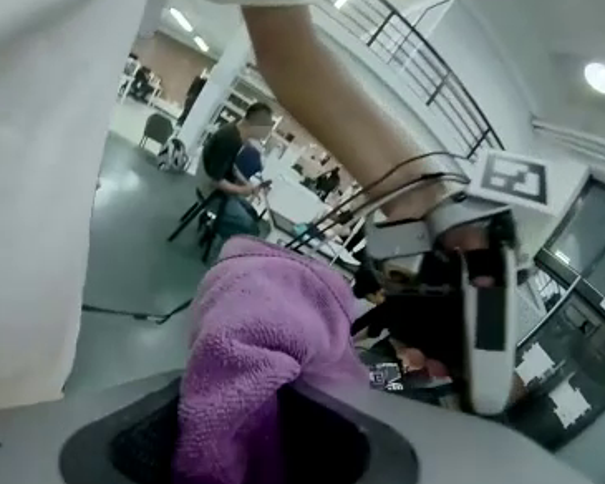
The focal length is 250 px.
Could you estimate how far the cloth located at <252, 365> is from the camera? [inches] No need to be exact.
approx. 3in
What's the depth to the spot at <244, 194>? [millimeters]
approx. 1789mm
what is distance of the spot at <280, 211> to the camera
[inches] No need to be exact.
approx. 62in
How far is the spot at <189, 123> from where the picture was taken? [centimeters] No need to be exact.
approx. 287cm
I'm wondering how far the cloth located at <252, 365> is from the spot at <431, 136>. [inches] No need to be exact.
approx. 172in
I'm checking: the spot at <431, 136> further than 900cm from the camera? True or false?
false
